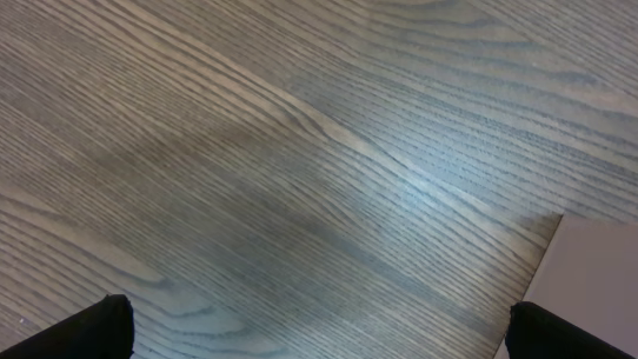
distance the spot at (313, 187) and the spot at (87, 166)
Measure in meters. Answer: 0.168
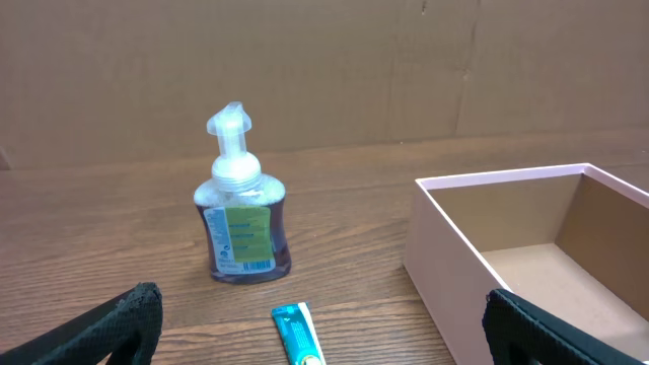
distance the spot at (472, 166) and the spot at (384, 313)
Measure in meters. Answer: 0.355
